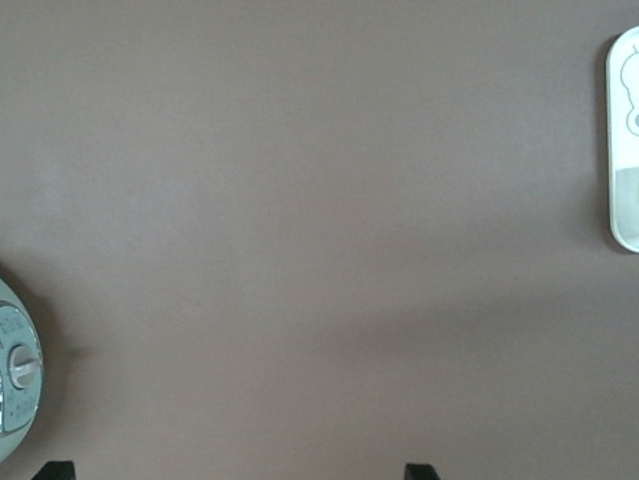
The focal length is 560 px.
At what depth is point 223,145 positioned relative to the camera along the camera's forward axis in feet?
1.867

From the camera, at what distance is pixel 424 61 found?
0.581 metres

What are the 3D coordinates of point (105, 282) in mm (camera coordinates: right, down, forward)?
(-224, 44, 565)

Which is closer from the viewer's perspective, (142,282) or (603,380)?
(142,282)

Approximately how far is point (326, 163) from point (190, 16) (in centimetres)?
19.9

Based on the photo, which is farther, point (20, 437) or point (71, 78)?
point (71, 78)

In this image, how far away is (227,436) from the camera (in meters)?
0.577

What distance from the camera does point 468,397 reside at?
59.4 centimetres

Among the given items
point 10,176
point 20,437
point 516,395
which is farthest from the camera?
point 516,395

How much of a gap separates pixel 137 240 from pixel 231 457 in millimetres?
253

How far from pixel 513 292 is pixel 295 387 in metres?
0.249

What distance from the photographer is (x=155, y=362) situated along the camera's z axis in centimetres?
57.1

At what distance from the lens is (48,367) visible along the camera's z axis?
563mm

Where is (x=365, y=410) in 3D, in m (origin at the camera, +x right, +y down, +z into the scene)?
(0.049, 0.182, 0.587)

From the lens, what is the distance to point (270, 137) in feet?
1.877

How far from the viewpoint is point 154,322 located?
56.9 centimetres

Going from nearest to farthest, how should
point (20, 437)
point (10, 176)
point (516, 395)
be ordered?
point (20, 437) → point (10, 176) → point (516, 395)

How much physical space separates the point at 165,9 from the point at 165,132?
4.77 inches

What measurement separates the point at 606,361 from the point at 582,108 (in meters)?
0.264

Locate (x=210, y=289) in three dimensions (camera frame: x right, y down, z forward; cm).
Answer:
(-11.4, 5.2, 57.2)

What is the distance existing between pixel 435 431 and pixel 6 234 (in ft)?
1.636

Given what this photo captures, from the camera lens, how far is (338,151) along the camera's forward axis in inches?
22.74
